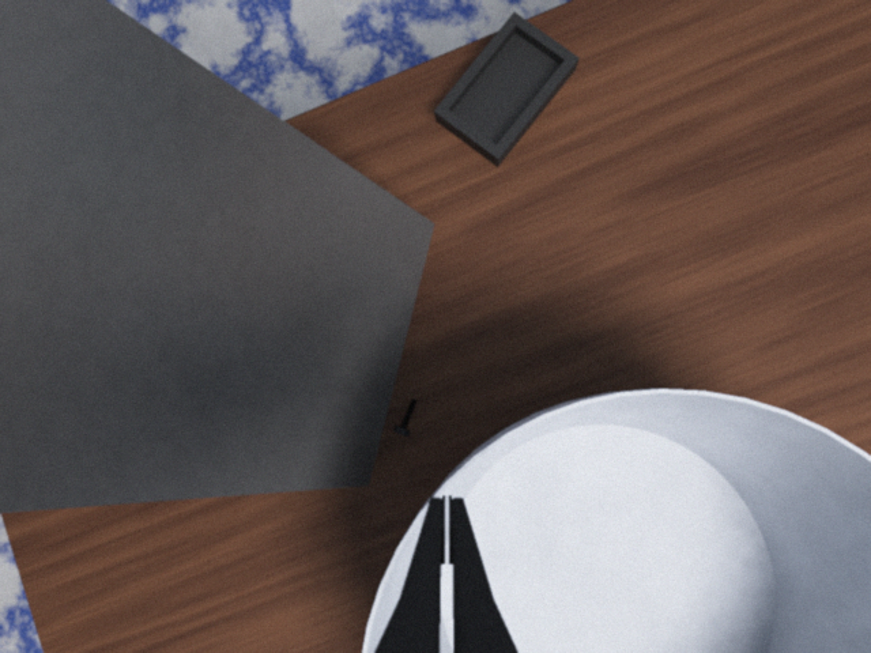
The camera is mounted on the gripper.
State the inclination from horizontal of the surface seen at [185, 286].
Around 65°

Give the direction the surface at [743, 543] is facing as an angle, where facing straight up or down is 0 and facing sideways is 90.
Around 0°

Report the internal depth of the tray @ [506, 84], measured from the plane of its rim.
Around 0.008 m

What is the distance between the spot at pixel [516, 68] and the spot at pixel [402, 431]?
Around 0.218 m

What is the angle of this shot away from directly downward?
Around 7°

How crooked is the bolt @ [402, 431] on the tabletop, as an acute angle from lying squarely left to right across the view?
Around 68°

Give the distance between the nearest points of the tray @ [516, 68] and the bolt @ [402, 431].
Around 0.142 m

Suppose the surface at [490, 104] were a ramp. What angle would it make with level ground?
Around 0°

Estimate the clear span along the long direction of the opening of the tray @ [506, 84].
Around 0.062 m

